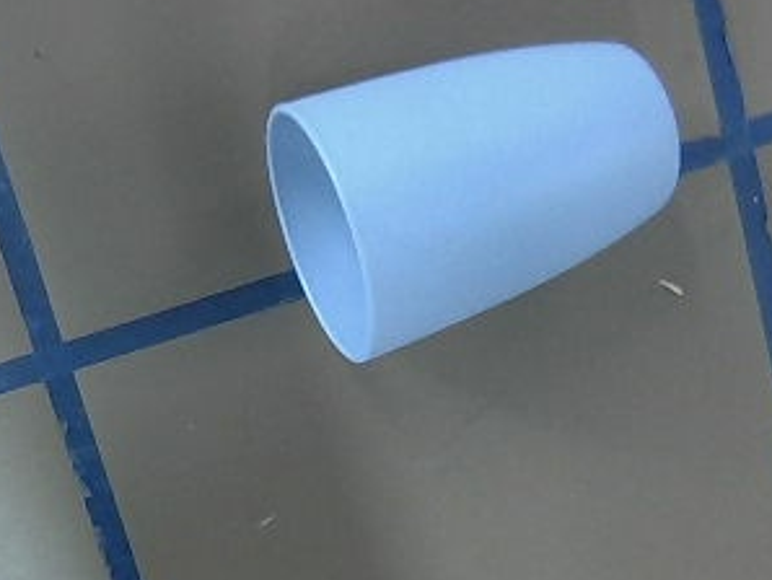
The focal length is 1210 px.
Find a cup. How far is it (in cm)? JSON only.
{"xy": [439, 187], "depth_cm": 32.4}
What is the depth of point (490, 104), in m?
0.333
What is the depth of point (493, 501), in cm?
41.8
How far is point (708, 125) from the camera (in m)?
0.404
